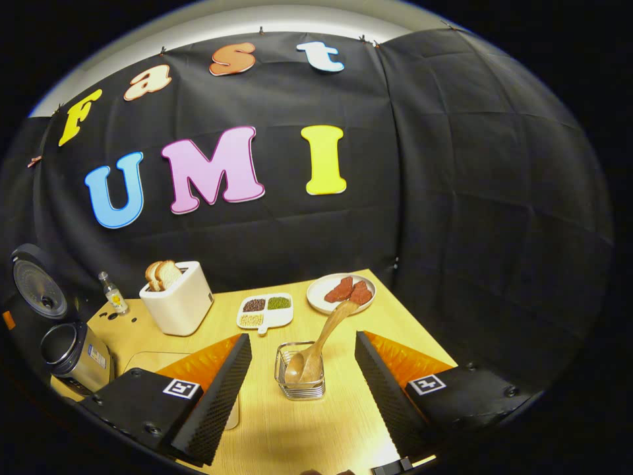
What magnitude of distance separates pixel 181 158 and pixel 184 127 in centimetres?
14.0

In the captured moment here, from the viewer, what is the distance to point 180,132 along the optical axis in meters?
0.55

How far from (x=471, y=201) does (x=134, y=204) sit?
49.33 inches

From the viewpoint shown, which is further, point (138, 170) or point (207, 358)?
point (138, 170)

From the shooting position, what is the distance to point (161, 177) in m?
0.58

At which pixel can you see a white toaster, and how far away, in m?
(177, 303), 0.422 m

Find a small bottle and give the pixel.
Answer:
(113, 293)

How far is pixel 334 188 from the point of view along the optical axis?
0.82 m

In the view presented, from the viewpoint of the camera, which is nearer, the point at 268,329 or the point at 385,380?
the point at 385,380

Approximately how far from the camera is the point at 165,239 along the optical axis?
2.107 feet

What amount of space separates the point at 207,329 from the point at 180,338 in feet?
0.29

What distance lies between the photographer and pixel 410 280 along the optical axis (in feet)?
3.07

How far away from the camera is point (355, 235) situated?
2.976ft

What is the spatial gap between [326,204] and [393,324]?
1.842ft

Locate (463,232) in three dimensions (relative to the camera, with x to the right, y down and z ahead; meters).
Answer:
(0.571, -0.026, 0.670)

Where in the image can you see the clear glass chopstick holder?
[301, 388]

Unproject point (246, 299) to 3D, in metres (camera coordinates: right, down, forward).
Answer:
(-0.220, 0.222, 0.619)

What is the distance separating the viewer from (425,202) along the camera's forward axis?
2.657ft

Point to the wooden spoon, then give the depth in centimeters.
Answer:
(326,336), 28.7 centimeters

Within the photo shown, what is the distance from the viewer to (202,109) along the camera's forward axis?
0.56 metres
